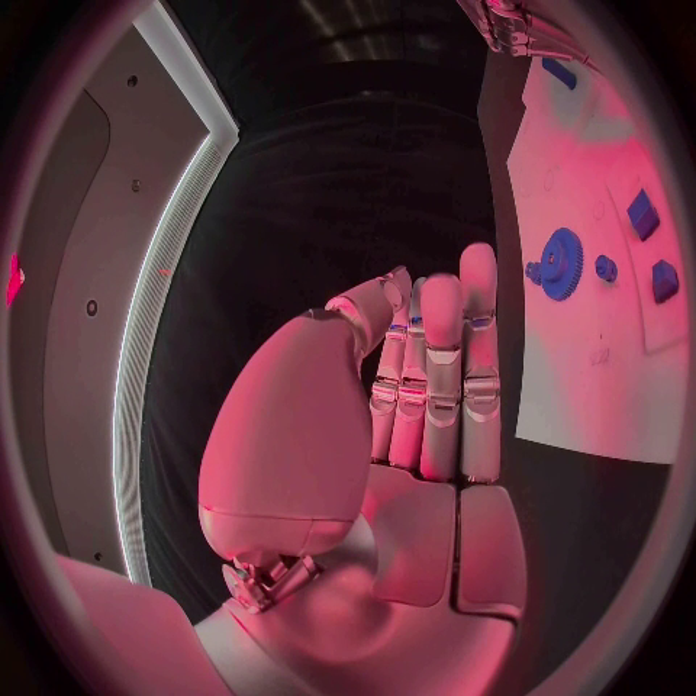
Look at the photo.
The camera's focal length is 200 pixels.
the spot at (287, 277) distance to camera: 68.1cm
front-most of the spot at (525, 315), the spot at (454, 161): The spot at (525, 315)
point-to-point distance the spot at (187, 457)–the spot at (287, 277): 77.2cm
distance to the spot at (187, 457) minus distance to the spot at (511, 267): 41.0cm
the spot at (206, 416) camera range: 66.5cm
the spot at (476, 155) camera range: 58.5cm
